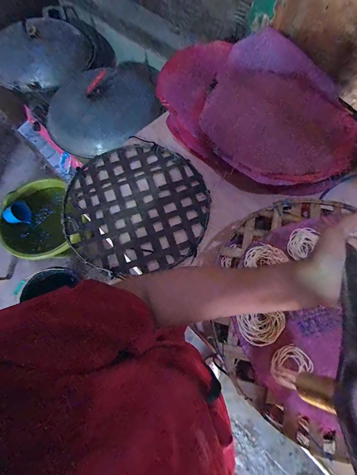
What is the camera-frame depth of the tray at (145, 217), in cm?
56.6
